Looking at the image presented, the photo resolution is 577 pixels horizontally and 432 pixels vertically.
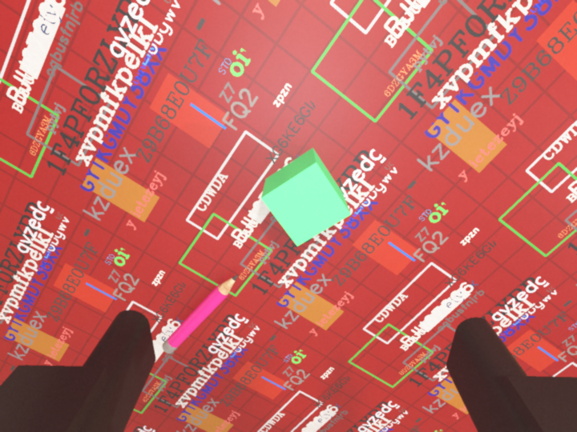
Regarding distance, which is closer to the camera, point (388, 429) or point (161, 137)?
point (161, 137)

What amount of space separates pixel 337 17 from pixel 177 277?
201mm

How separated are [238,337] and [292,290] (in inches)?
2.46

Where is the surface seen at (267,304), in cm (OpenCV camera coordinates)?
(-1.6, 6.8, 27.0)

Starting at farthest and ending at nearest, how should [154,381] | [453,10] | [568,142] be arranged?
[154,381], [568,142], [453,10]

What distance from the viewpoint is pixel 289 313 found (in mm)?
273

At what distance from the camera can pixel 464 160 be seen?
0.224m

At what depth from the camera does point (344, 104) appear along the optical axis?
0.212 meters

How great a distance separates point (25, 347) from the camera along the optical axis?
291 millimetres

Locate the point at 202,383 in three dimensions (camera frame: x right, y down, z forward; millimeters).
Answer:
(-74, 144, 304)

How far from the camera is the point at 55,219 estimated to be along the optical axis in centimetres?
24.5

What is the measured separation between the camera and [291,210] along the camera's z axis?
0.656 ft

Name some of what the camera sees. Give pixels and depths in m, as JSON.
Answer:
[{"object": "pen", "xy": [198, 315], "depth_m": 0.262}, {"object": "cube", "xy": [304, 198], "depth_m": 0.197}]

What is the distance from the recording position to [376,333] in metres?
0.280

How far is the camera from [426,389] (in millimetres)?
303

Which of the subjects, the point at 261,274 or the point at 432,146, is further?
the point at 261,274

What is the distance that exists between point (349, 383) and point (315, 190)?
0.193 m

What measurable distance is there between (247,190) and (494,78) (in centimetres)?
16.2
